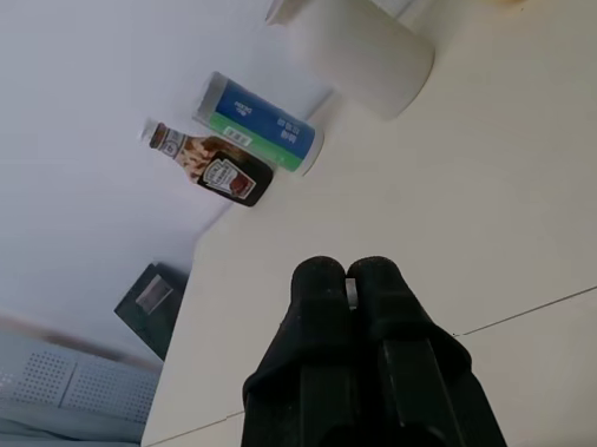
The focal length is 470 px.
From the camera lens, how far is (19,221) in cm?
88.2

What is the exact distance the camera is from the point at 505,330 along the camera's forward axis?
0.227 m

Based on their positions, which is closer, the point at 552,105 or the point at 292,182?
the point at 552,105

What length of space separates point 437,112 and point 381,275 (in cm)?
31.4

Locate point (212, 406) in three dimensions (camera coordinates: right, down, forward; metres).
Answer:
(-0.092, 0.198, 0.495)

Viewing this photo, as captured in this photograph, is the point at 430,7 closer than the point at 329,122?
Yes

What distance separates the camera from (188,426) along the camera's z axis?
53.1cm

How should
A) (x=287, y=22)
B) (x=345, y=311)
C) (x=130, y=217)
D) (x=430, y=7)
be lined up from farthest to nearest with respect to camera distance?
(x=130, y=217), (x=430, y=7), (x=287, y=22), (x=345, y=311)

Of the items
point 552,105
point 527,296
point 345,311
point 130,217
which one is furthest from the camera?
point 130,217

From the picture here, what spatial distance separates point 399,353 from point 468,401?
0.011 meters

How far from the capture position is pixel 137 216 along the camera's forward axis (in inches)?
32.99

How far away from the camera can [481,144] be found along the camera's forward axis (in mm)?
306

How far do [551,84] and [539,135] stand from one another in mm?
35

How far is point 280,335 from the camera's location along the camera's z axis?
7.1 centimetres

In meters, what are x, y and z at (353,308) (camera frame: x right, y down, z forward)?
(0.010, 0.015, 0.084)

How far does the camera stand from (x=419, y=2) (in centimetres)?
48.6

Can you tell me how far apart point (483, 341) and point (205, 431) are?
355 millimetres

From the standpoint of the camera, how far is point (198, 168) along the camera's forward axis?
631 millimetres

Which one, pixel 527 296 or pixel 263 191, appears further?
pixel 263 191

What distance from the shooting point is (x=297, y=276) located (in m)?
0.089

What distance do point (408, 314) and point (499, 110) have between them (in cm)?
27.6

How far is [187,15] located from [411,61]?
0.289 meters

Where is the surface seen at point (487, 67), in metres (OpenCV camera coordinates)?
(0.136, -0.112, 0.339)
